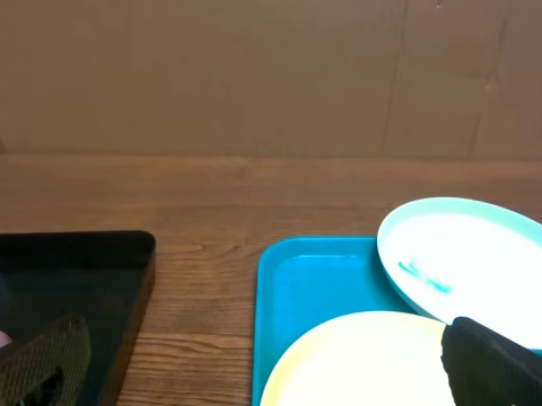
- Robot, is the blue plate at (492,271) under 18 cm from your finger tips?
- no
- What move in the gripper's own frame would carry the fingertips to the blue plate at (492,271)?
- right: 21.8 cm; down: 14.1 cm; forward: 21.8 cm
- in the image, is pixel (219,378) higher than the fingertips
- no
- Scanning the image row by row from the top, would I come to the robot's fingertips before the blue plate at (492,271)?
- no
